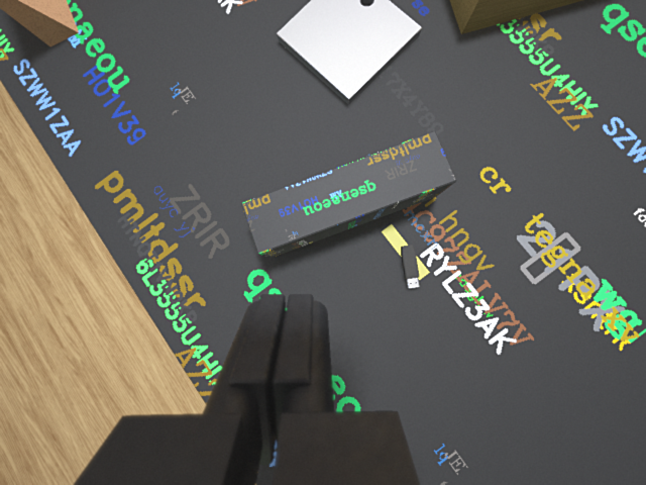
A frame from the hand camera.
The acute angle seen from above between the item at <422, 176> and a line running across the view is 20°.
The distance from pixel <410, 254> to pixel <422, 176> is 5.8 centimetres.
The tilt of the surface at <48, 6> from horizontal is 69°.
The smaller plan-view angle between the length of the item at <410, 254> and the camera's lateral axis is 83°.
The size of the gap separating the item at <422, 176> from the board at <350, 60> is 5.9 centimetres.
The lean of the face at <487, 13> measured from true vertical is 0°.
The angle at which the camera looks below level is 83°.
